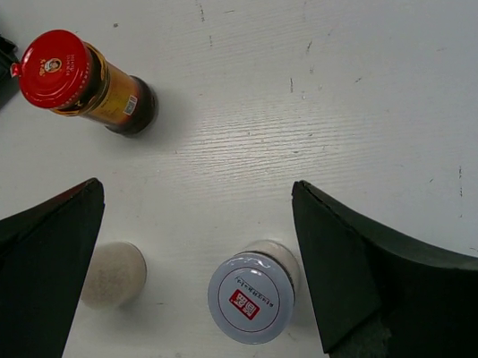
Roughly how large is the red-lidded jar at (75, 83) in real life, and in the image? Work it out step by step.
True size: about 13.7 cm
Opposite edges: (26, 51), (143, 128)
Apparent size = sqrt((143 - 26)^2 + (128 - 51)^2) = 140 px
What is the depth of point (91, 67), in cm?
28.0
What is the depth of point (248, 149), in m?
0.36
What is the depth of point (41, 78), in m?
0.28
